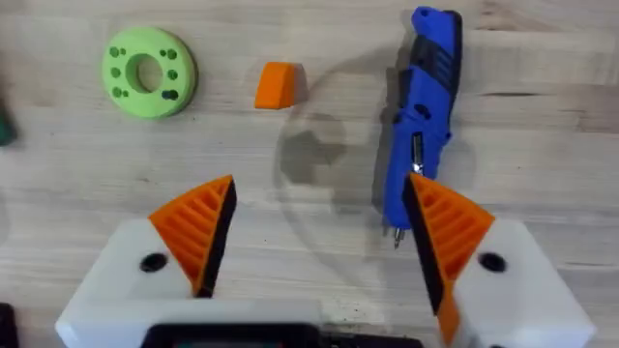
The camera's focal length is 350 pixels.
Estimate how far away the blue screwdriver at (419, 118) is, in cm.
30.5
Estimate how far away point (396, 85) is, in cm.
34.9
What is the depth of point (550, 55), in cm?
33.4
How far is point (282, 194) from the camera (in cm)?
38.1
